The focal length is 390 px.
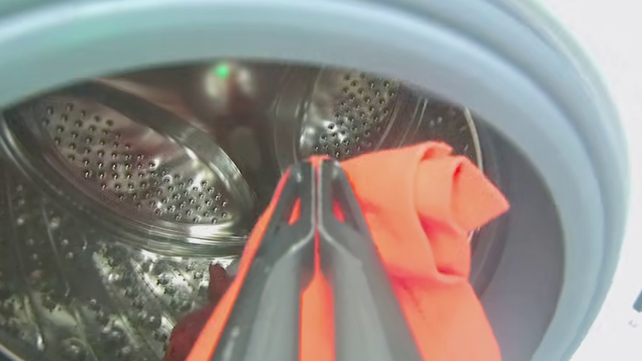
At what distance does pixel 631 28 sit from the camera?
109 millimetres

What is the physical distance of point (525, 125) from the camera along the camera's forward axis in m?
0.121

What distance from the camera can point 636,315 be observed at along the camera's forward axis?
0.660 feet

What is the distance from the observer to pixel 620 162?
138mm

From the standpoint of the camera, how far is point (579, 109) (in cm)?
12.2

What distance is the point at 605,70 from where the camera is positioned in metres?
0.118
